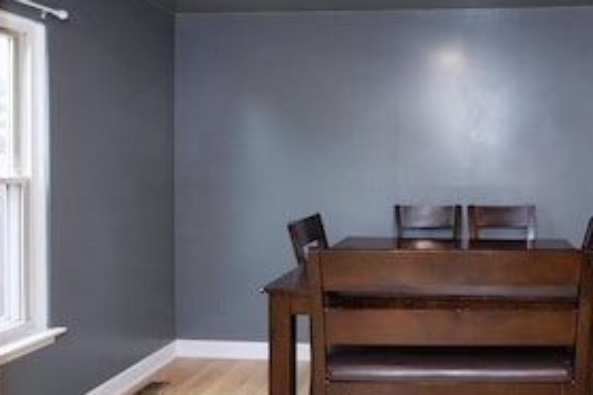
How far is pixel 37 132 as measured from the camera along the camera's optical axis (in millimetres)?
3015

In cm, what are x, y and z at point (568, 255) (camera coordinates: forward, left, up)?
(157, -81, -18)

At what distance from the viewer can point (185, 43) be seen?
4.15 metres

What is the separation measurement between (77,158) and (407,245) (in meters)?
1.77

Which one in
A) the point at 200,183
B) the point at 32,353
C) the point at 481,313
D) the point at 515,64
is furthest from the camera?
the point at 200,183

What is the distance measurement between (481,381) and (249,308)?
2.43 m

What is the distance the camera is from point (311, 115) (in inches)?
155

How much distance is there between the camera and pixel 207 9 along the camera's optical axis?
3991 mm

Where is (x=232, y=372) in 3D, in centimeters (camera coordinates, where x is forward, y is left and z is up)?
(382, 35, -109)

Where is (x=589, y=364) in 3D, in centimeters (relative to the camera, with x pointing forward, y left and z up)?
(169, -93, -53)

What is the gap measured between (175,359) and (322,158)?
1.67 metres

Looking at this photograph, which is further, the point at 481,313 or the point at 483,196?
the point at 483,196

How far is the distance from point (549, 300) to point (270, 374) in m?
1.00

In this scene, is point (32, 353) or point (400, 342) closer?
point (400, 342)

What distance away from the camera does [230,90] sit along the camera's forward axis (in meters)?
4.08

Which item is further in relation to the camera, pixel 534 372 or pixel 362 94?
pixel 362 94

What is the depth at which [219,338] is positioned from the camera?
4.14 metres

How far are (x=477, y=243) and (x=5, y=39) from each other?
8.18 feet

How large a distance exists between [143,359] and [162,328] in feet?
0.89

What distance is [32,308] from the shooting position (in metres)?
3.03

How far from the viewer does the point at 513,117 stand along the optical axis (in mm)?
3539

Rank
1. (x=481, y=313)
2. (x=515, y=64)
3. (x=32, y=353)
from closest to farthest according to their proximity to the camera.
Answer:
(x=481, y=313) → (x=32, y=353) → (x=515, y=64)

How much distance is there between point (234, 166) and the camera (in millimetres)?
4098
